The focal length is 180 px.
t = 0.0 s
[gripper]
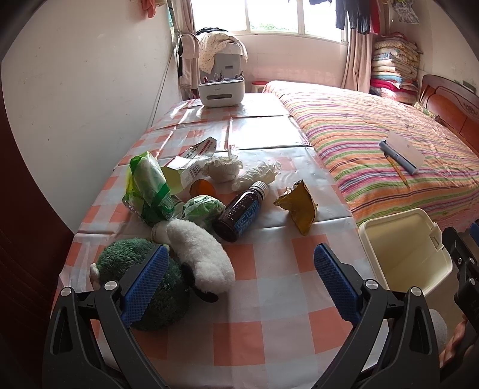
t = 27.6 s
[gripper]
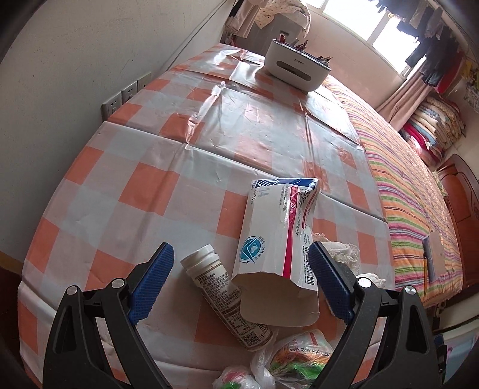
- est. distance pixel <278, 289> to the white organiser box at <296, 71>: 56.3 cm
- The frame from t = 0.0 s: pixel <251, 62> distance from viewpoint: 210.4 cm
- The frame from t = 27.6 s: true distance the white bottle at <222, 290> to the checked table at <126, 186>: 14.8 cm
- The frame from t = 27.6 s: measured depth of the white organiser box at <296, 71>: 43.7 cm
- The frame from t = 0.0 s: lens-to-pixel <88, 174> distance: 51.3 cm
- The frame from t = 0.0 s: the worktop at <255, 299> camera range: 20.0 cm
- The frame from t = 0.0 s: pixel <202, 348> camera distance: 15.4 cm
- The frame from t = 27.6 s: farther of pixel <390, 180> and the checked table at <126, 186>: Pixel <390, 180>
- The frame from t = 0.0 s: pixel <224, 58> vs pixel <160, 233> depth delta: 137.9 cm
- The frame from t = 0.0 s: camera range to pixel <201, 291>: 16.3 cm
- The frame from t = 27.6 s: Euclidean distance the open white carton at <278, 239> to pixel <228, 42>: 177.8 cm
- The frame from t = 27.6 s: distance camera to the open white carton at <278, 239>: 13.0 cm
